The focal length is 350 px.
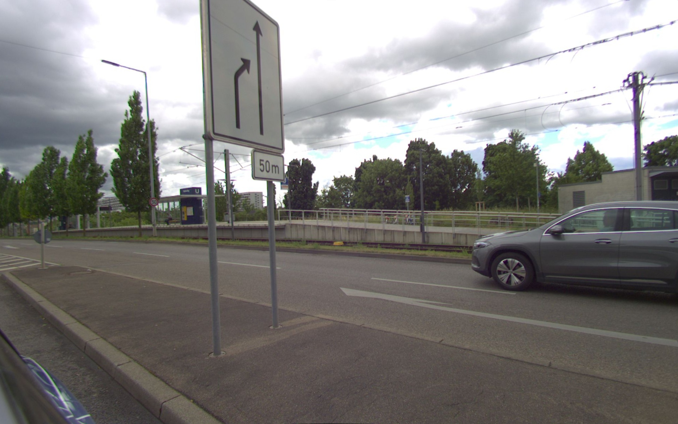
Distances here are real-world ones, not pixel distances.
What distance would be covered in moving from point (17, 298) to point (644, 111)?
24.0 m

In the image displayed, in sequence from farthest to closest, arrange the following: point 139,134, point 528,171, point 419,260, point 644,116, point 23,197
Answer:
1. point 23,197
2. point 528,171
3. point 139,134
4. point 644,116
5. point 419,260

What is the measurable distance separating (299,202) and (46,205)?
32.0 m

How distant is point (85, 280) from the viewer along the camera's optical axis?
7.96m

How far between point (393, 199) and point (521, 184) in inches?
607

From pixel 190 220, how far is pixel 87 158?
10484 millimetres

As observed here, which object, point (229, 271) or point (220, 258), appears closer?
point (229, 271)

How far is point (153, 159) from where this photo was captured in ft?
86.1

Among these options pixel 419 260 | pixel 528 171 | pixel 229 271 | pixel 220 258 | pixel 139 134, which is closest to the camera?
pixel 229 271

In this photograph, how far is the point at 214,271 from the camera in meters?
9.84

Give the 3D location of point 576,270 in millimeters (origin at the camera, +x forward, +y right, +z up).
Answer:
(5993, 4130, -983)

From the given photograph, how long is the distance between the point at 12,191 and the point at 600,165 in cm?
7539

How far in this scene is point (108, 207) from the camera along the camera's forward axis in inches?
2105

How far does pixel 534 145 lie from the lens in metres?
29.3

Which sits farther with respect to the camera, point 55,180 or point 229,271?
point 55,180

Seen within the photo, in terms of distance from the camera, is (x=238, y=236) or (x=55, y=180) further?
(x=55, y=180)

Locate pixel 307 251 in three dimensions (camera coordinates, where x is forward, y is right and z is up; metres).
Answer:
(13.77, -1.04, -1.55)

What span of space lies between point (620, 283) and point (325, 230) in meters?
17.2

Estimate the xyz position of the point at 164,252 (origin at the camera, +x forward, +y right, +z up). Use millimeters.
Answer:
(15720, -7562, -1826)

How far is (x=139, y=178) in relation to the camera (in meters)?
25.2

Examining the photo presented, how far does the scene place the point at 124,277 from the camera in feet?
27.1

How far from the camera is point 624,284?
555 centimetres

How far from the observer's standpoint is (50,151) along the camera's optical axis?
39.7 metres
